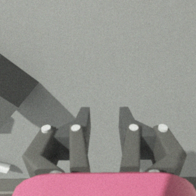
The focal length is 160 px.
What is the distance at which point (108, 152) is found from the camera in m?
0.189

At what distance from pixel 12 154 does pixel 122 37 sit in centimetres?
18.9

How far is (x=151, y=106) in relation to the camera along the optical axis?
0.151 m

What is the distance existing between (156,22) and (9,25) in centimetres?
10.8

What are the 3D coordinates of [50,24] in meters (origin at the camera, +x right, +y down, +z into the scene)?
(-0.035, -0.054, 0.117)

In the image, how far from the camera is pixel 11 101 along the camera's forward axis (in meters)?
0.109

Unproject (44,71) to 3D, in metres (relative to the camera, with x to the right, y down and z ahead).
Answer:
(-0.046, -0.023, 0.137)

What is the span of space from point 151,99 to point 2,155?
19.1 centimetres

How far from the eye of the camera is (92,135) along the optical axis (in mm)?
175

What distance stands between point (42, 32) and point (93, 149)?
135mm

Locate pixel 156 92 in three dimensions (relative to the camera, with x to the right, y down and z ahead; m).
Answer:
(0.054, -0.005, 0.142)

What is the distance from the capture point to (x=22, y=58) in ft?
0.432

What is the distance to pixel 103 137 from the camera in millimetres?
177

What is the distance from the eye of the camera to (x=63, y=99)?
15.1 centimetres

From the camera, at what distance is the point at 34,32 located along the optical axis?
0.394 feet

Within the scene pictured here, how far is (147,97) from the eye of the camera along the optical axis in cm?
14.6
